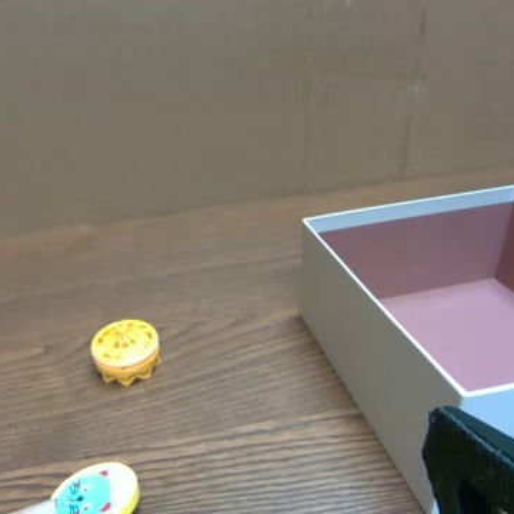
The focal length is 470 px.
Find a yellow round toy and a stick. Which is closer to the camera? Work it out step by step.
Yellow round toy: pixel (126, 350), depth: about 34.2 cm
Stick: pixel (96, 493), depth: about 25.0 cm
Depths: 25.0 < 34.2
Closer: stick
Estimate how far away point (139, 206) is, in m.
0.602
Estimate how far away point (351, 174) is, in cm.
63.1
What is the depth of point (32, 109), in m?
0.524
